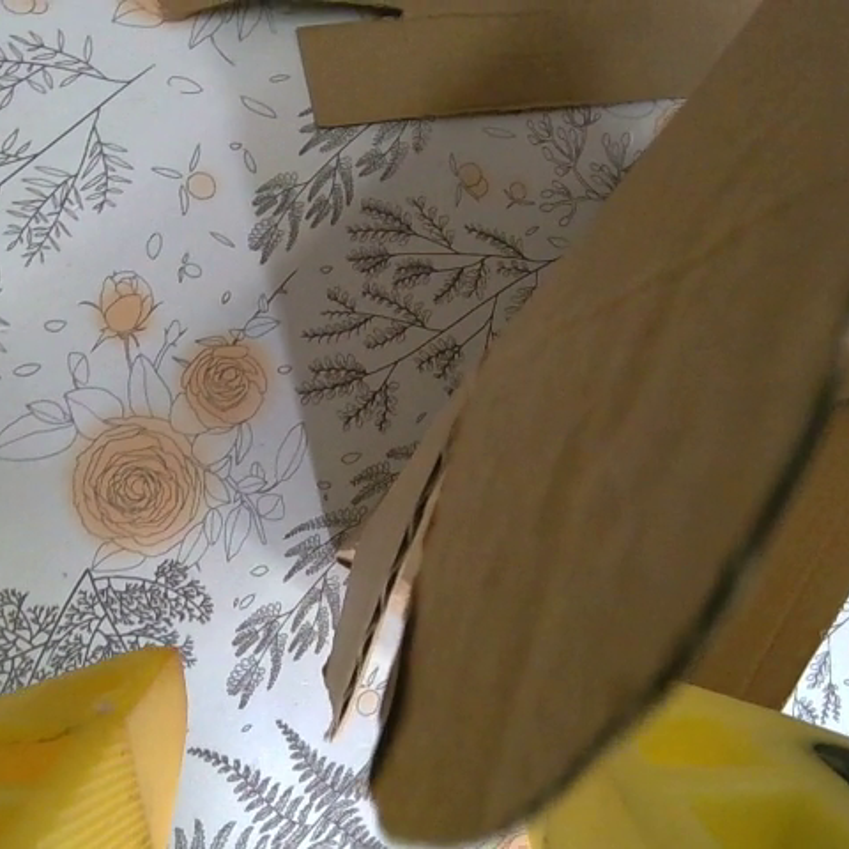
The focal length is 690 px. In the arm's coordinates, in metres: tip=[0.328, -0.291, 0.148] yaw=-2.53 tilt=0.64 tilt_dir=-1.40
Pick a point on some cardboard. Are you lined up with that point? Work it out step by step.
Cardboard: at (446, 57)
Spot straight below the gripper: (220, 584)
Offset right in the image ≈ 0.079 m
Offset up in the image ≈ 0.186 m
Image right, in the arm's axes = (cos(yaw), sin(yaw)) = (cos(-2.53), sin(-2.53)) = (-0.819, -0.574)
Image up, in the arm's axes = (-sin(yaw), cos(yaw)) = (0.574, -0.819)
Move = offset right * image right + offset up * image up = 0.079 * (-0.819, -0.574) + 0.186 * (0.574, -0.819) = (0.042, -0.198) m
Target = tip + move = (0.328, -0.291) + (0.042, -0.198) = (0.370, -0.489) m
Distance to move = sqrt(0.042^2 + (-0.198)^2) = 0.202 m
Lined up (within 0.02 m)? 0.202 >= 0.02, so no
